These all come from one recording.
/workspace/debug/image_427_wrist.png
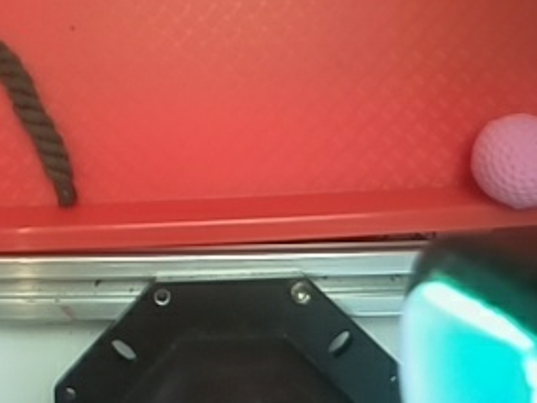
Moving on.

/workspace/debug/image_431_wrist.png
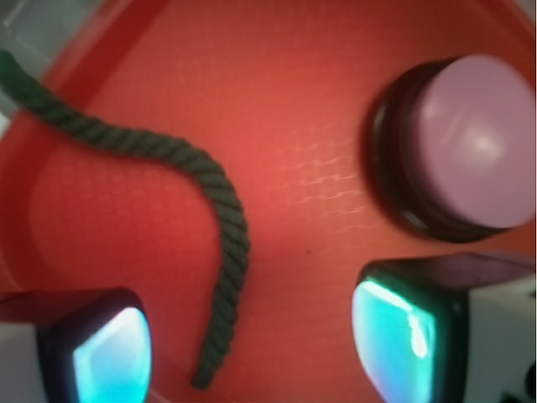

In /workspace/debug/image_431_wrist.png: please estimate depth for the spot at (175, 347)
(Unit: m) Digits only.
0.126
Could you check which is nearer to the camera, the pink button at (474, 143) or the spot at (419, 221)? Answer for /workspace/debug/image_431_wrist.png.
pink button at (474, 143)
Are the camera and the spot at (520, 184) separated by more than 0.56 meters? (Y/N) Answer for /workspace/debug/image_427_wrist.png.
N
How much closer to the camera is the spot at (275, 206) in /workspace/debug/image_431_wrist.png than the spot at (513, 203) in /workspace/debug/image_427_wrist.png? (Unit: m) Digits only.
0.167
